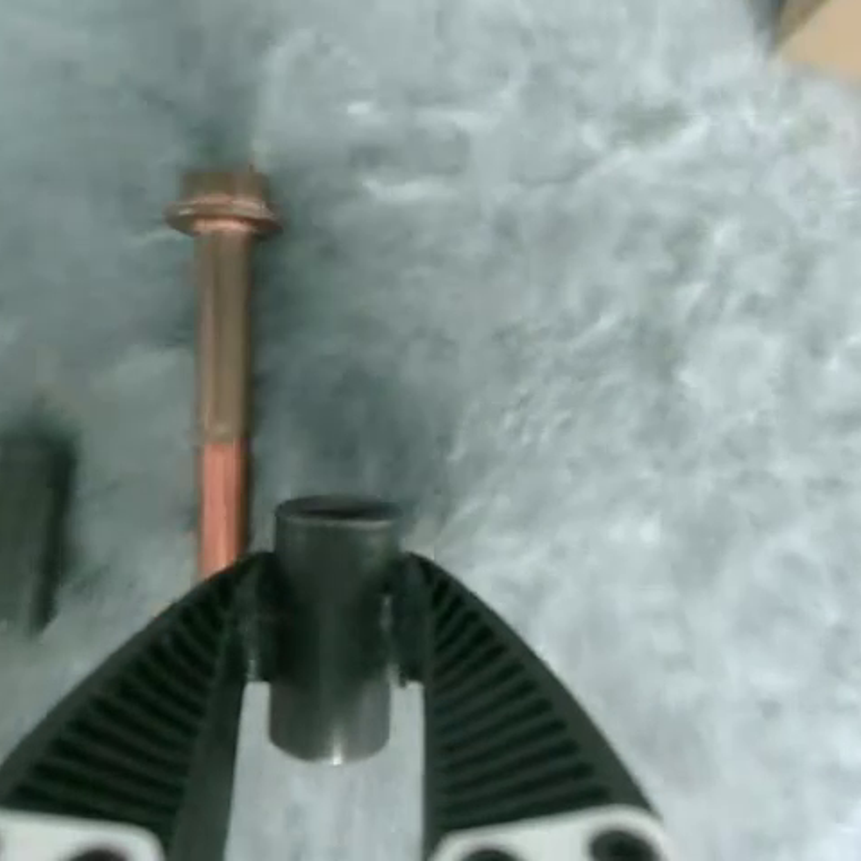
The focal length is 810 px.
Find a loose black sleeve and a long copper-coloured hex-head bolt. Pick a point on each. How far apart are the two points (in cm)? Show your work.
Loose black sleeve: at (18, 530), depth ≈ 15.4 cm
Long copper-coloured hex-head bolt: at (221, 359), depth ≈ 15.1 cm
Offset across the image ≈ 5.0 cm
Depth offset = 15.4 − 15.1 = 0.3 cm
Straight-line distance = √(offset across the image² + depth offset²) = √(5.0² + 0.3²) = 5.0 cm
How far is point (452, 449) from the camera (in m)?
0.15
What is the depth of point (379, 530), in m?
0.12
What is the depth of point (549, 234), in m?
0.15
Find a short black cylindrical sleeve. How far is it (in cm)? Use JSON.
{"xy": [332, 619], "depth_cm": 11.3}
